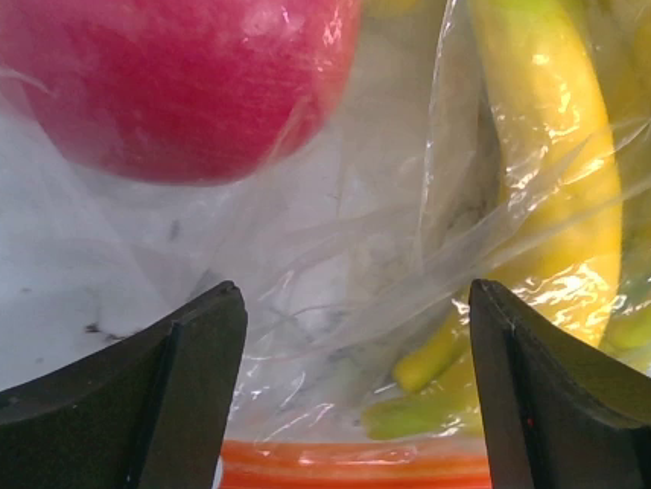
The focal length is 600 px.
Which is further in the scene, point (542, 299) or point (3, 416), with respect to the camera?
point (542, 299)

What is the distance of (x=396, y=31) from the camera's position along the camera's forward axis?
0.645 ft

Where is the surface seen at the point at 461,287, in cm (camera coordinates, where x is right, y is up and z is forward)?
(4.7, -1.5, 20.3)

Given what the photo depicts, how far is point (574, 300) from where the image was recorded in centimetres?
17.1

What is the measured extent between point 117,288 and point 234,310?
0.171 feet

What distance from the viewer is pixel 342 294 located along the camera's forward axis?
21.1 centimetres

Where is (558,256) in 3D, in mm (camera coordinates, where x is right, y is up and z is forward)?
(68, -4, 167)

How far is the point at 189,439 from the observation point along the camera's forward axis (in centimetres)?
11.2

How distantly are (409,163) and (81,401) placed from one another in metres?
0.153

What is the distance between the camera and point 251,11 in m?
0.101

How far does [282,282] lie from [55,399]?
0.123 m

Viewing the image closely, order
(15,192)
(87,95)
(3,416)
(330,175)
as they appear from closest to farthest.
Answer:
(3,416) < (87,95) < (15,192) < (330,175)

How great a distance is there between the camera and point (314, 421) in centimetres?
21.9

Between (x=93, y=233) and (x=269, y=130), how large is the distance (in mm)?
81

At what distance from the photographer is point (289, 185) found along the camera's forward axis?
0.634 ft

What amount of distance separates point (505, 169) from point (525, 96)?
22 millimetres

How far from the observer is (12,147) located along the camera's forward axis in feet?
0.518

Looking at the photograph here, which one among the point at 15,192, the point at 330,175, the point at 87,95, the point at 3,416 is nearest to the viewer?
the point at 3,416

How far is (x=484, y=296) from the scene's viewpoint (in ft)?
0.437

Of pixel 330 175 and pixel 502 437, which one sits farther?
pixel 330 175

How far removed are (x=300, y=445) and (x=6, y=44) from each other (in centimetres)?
15.8

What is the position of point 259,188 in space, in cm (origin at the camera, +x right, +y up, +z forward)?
(-2.0, 1.8, 18.9)
